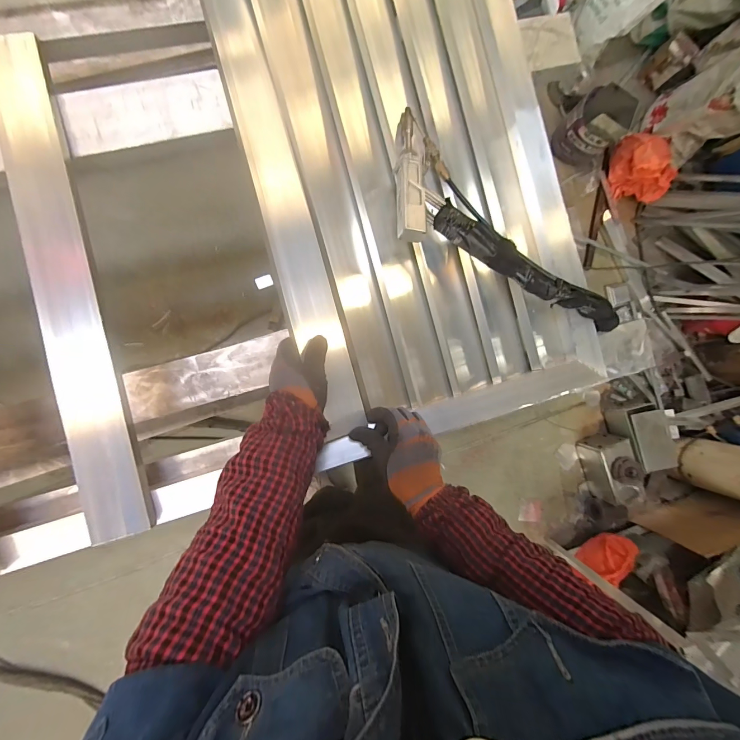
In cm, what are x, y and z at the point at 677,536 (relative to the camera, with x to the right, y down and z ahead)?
(117.9, 63.5, 136.5)

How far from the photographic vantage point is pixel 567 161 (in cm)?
149.1

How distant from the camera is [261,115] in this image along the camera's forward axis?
0.54 metres

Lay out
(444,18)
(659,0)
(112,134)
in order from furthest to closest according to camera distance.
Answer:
(659,0), (444,18), (112,134)

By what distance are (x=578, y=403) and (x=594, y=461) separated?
0.24 m

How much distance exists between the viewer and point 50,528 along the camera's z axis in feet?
1.79

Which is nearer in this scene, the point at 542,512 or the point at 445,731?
the point at 445,731

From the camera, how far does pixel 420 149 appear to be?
1.880ft

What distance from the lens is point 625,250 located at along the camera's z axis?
151.5 centimetres

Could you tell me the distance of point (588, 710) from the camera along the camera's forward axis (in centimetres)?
20.5

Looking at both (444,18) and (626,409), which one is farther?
(626,409)

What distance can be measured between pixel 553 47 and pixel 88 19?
793 millimetres

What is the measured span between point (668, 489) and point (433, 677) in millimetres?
1881

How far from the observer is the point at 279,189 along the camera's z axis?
53.5cm

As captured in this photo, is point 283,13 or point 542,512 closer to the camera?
point 283,13

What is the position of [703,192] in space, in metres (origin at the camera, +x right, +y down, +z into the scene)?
(1.399, -0.747, 1.470)

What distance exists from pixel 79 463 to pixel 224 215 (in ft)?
3.47

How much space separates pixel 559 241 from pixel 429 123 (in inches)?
11.94

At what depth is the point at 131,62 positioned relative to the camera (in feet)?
3.65

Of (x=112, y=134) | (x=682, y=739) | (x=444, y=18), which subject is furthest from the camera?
(x=444, y=18)

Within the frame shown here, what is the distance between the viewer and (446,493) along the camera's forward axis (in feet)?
1.56

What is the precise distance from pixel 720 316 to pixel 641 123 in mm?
890

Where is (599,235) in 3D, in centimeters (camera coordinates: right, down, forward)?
(99.1, -58.2, 151.1)
